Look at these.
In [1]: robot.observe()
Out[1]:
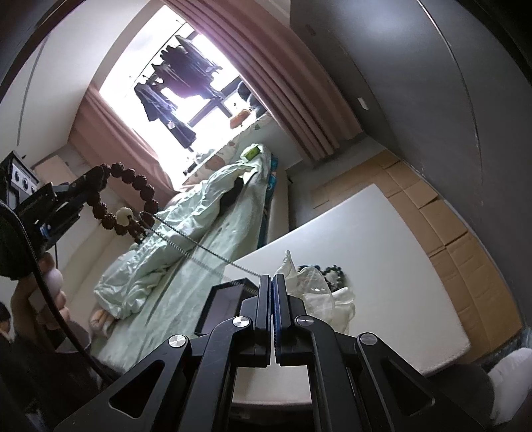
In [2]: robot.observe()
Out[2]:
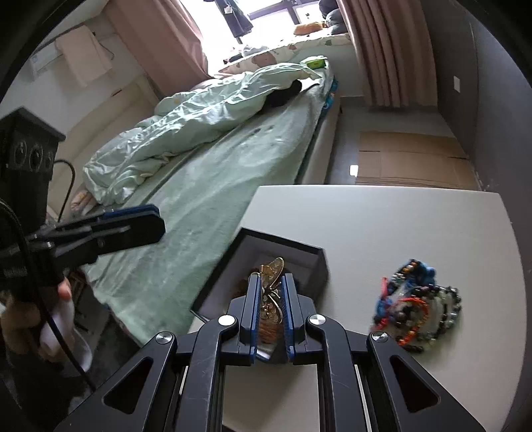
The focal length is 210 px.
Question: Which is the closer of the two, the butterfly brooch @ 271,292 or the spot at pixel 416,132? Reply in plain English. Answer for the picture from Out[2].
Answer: It's the butterfly brooch @ 271,292.

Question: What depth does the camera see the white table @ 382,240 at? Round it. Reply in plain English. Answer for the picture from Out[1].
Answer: Maybe 0.28m.

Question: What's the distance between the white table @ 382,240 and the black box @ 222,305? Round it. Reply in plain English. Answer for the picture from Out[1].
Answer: It's about 0.30m.

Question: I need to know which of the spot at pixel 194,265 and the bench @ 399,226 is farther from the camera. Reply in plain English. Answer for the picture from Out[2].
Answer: the spot at pixel 194,265

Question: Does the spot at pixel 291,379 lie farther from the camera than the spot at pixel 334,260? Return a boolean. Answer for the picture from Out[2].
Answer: false

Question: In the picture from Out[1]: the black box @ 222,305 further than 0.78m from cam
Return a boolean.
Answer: false

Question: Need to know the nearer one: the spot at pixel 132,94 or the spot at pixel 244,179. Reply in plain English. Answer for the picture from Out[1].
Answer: It looks like the spot at pixel 244,179 is nearer.

